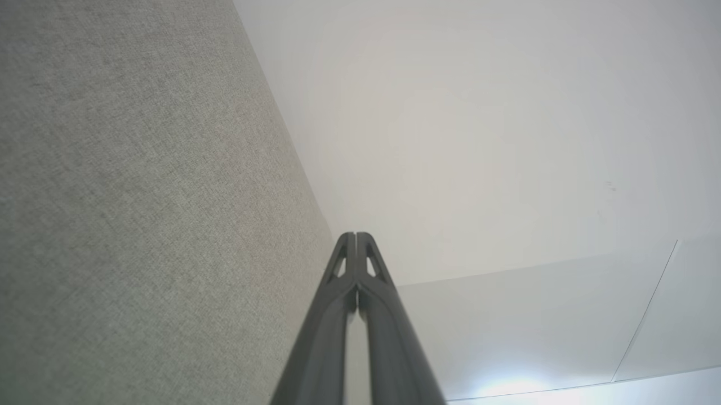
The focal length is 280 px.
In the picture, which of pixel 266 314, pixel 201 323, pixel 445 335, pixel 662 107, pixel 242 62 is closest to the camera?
pixel 201 323

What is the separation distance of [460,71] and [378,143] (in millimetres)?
212

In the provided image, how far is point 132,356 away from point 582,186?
76.7cm

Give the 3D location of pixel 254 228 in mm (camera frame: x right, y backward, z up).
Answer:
(-99, -262, -32)

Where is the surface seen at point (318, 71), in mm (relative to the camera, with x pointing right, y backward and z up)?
(-79, -543, 243)

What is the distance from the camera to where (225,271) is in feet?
0.696

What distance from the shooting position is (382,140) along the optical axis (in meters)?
0.608

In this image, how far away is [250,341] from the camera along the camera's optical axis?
0.738 feet

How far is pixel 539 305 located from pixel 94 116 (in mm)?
1027

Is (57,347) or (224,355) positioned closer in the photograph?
(57,347)

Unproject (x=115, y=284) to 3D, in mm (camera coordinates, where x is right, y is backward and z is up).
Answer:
(-125, -138, -46)

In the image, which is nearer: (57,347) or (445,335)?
(57,347)

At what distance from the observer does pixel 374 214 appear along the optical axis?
711mm

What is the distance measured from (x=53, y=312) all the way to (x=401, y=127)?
0.559 meters

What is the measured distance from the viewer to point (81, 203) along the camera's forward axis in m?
0.130

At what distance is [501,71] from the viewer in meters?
0.513

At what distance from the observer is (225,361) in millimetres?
196

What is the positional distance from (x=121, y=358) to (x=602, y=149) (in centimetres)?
75.3

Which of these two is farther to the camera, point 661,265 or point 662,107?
point 661,265

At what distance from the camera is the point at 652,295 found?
74.5 centimetres

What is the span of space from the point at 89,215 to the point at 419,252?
28.14 inches

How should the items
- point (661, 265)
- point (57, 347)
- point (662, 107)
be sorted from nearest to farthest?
point (57, 347) < point (662, 107) < point (661, 265)

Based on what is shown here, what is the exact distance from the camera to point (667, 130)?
1.635 ft
